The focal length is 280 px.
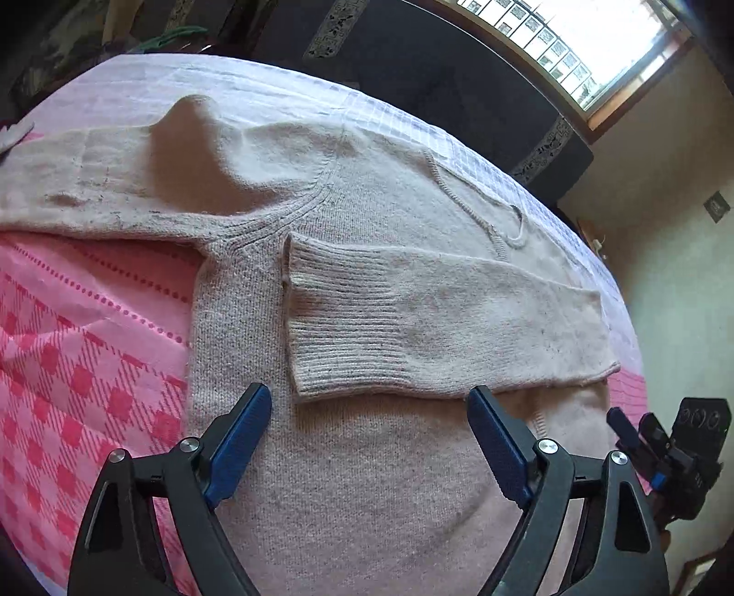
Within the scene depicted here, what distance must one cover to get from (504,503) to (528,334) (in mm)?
143

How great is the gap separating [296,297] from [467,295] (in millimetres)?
126

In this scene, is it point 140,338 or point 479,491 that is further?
point 479,491

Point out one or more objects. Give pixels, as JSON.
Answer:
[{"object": "pink checked bedspread", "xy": [68, 367]}]

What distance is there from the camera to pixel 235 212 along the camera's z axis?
6.05 inches

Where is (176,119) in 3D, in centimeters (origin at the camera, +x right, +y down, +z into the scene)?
(-14.0, -13.9, 13.4)

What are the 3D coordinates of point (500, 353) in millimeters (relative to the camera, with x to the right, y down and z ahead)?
(101, 32, 197)

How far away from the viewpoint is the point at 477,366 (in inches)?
7.17

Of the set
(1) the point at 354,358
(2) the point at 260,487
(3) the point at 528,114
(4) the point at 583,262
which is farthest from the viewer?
(3) the point at 528,114

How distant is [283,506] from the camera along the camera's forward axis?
0.101 meters

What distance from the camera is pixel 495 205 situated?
0.330 m

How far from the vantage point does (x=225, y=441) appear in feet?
0.235

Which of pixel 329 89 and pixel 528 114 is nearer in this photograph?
pixel 329 89

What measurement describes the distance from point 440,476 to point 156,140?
31.1cm

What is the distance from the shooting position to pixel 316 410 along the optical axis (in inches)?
5.05

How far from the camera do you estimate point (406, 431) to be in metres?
0.143

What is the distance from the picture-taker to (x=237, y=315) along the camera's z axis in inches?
5.12

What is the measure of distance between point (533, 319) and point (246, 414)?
0.245 meters
